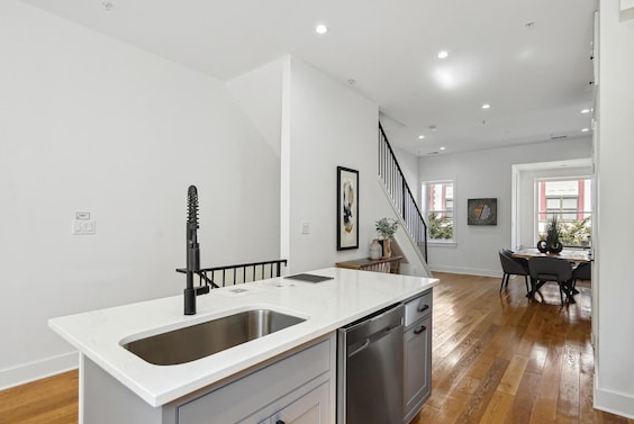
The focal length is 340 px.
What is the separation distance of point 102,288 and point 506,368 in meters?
3.59

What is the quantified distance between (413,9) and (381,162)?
2820 mm

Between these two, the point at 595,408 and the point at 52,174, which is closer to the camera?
the point at 595,408

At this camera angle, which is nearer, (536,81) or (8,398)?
(8,398)

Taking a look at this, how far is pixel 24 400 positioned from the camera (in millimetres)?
2355

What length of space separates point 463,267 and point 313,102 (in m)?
6.22

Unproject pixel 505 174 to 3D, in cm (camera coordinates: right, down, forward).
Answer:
(417, -82, 768)

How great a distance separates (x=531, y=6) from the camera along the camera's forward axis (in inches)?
105

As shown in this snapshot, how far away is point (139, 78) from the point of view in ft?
10.8

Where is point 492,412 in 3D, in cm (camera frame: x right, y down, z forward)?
(116, 132, 229)

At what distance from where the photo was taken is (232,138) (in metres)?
4.15

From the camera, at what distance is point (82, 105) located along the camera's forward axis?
116 inches

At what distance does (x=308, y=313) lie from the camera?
153 centimetres

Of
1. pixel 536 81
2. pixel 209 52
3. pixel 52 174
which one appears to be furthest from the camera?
pixel 536 81

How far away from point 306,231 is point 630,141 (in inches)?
103

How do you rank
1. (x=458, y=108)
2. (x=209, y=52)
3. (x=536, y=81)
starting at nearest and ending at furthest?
(x=209, y=52) < (x=536, y=81) < (x=458, y=108)

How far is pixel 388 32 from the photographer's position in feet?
9.95

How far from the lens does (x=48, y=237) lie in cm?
273

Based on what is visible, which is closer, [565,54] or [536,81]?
[565,54]

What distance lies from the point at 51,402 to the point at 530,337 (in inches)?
173

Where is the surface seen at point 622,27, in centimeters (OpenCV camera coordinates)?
(203, -123, 232)

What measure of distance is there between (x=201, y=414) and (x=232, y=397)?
0.33ft

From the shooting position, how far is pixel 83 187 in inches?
115
